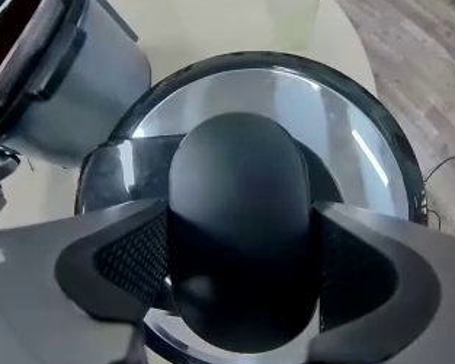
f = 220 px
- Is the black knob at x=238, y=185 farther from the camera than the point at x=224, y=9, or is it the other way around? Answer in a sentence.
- I think the point at x=224, y=9.
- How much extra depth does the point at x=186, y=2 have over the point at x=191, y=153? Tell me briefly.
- Just about 0.266 m.
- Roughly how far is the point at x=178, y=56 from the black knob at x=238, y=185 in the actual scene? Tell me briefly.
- About 0.361 m, straight-line.
